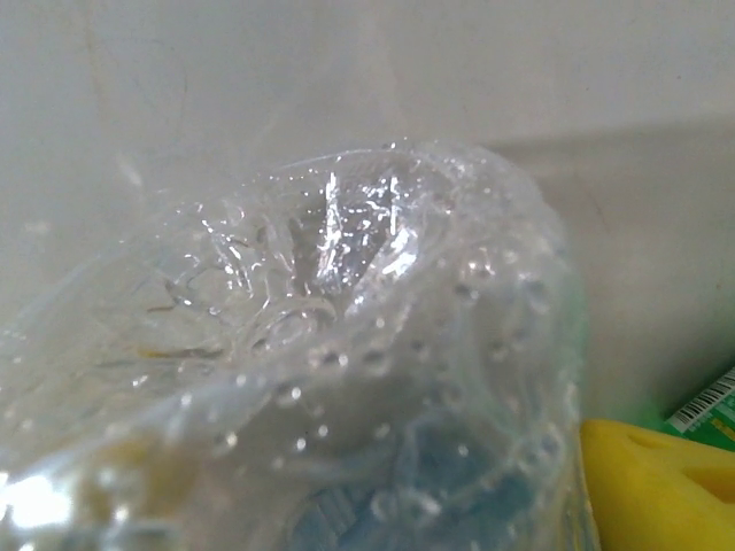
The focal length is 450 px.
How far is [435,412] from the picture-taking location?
0.230 ft

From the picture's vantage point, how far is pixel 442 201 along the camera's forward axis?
0.079 meters

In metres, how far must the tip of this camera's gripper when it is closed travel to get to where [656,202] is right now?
0.079

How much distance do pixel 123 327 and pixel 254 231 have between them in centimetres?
2.8

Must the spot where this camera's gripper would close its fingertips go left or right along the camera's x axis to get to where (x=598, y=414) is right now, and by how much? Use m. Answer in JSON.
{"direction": "right", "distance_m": 0.061}

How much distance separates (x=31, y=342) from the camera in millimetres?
76

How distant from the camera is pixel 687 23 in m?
0.081

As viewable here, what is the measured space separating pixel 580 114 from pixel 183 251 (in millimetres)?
76

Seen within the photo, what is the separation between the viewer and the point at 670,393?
124mm

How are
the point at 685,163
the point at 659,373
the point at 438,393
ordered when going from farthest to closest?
the point at 659,373 > the point at 685,163 > the point at 438,393

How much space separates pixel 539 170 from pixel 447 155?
0.066ft

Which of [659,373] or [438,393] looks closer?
[438,393]

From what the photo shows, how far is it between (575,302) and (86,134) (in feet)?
0.323

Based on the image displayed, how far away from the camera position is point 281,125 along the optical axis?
74mm

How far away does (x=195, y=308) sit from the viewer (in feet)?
0.257

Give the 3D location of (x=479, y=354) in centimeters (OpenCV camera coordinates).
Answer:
(1.8, 1.3, 7.4)

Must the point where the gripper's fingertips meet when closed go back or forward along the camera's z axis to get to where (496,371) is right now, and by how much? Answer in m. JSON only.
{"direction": "back", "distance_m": 0.018}

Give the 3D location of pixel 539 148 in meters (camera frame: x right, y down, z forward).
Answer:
(0.032, -0.024, 0.085)

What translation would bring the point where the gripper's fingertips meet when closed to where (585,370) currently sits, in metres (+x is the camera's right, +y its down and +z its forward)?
(0.052, -0.011, 0.018)

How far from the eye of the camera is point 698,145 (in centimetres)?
9.2

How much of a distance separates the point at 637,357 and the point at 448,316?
7.2 cm

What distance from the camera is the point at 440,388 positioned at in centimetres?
7.0

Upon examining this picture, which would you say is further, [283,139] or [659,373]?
[659,373]

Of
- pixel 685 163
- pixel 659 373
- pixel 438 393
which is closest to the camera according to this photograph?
pixel 438 393

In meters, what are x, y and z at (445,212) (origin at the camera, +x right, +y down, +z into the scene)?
(0.013, -0.011, 0.078)

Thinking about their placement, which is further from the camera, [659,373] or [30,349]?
[659,373]
